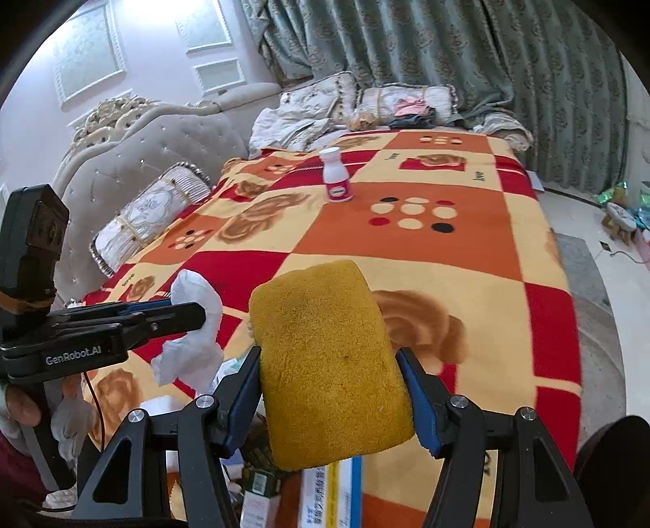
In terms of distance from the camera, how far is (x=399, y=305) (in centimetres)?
26.5

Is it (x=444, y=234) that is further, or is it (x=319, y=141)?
(x=319, y=141)

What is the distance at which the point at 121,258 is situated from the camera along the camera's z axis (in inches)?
28.91

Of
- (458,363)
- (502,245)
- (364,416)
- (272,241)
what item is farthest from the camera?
(272,241)

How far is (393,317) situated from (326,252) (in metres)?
0.15

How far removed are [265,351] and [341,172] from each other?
41.5 cm

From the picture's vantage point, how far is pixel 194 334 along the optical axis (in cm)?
14.3

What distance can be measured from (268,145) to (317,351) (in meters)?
1.52

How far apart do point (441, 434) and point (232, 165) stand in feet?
4.02

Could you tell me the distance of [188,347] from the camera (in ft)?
0.46

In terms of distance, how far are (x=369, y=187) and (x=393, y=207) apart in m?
0.11

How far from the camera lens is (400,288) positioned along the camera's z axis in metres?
0.28

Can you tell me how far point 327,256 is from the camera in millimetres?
353

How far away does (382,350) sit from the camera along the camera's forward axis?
0.311 ft

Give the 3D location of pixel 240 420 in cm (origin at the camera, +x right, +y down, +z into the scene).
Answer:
(-2.9, 4.3, 7.1)

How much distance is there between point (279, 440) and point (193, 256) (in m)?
0.50

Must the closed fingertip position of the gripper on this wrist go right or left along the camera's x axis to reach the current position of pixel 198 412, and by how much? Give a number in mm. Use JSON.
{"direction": "left", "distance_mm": 42}

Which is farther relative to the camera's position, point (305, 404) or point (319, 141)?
point (319, 141)

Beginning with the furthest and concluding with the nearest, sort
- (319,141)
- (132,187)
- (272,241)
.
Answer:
(319,141)
(132,187)
(272,241)

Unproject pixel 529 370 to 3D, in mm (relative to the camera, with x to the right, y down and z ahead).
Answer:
(188, 76, 168)

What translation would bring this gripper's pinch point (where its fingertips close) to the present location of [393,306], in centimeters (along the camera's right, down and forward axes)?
(7.1, -1.7, 13.6)

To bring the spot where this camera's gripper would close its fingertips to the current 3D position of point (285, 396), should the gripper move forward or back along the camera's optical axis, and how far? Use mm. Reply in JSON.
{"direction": "back", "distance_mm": 40}

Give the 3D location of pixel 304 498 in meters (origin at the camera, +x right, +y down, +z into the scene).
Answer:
(-0.016, 0.148, 0.130)

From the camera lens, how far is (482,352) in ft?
0.65

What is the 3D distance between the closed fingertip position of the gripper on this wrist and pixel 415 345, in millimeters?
130

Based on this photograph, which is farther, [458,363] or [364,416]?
[458,363]

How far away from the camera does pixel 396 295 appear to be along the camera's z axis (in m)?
0.27
